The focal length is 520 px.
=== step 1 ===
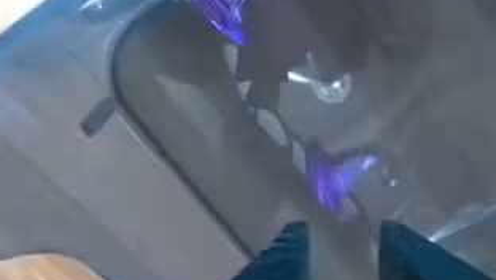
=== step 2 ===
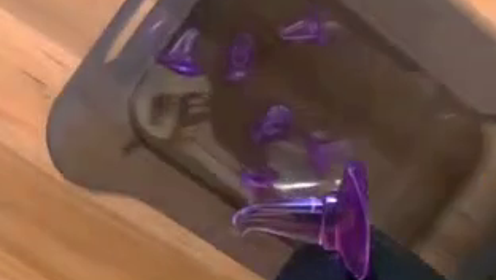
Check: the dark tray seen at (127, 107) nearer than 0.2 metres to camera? no
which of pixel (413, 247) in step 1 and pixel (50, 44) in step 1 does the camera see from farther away pixel (50, 44) in step 1
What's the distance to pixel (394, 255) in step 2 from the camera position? 0.085 metres
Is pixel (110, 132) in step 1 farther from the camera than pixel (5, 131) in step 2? no
